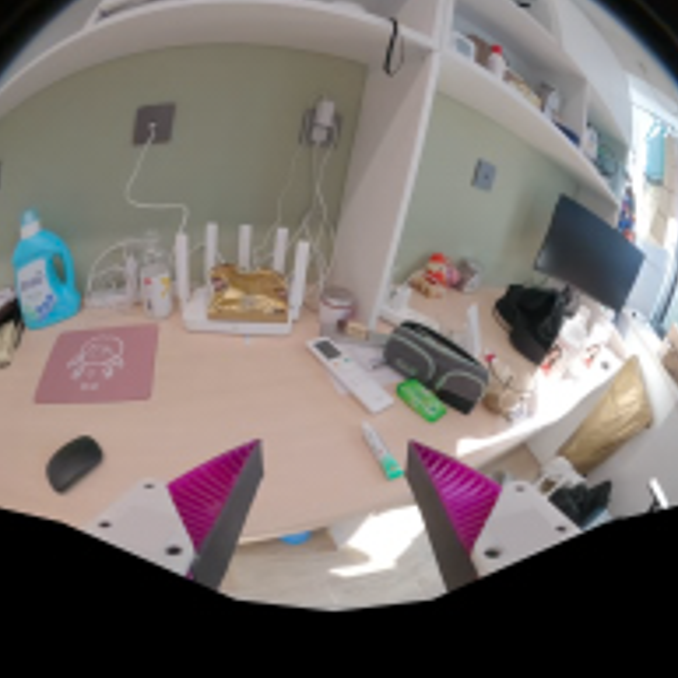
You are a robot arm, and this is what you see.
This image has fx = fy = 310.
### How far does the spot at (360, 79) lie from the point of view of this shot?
I'd estimate 52.1 cm.

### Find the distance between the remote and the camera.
52.5 cm.

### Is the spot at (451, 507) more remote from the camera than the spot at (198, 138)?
no

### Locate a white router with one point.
(240, 328)

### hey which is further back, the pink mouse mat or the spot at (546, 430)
The spot at (546, 430) is farther.

